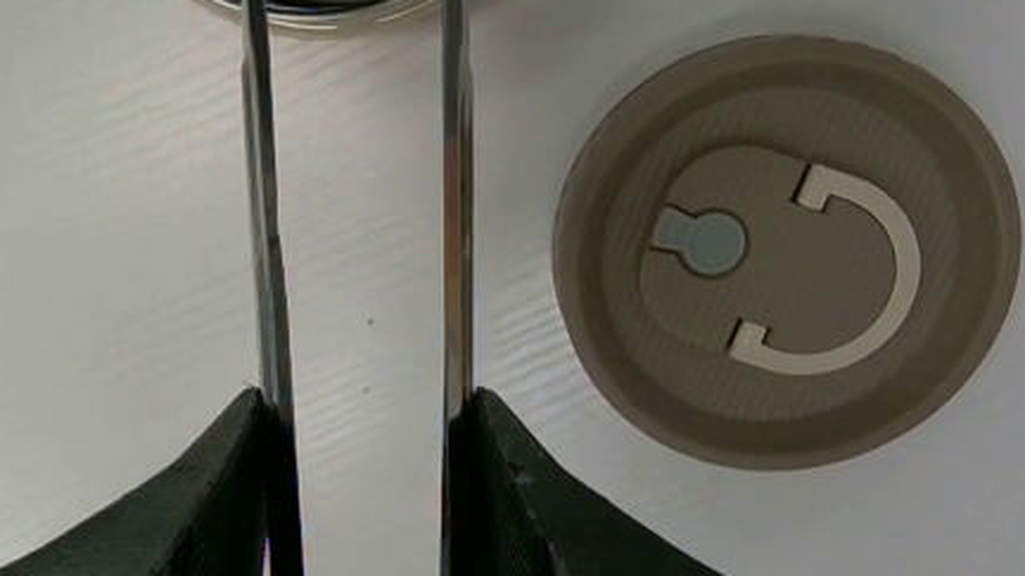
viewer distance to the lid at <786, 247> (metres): 0.239
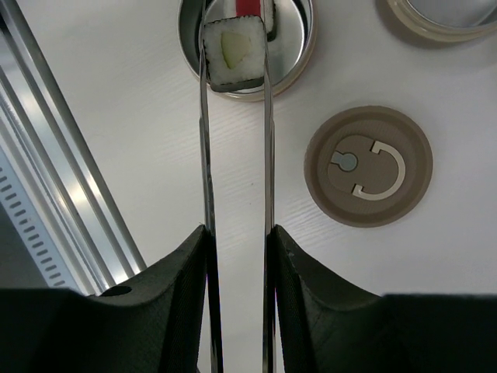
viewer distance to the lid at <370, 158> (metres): 0.283
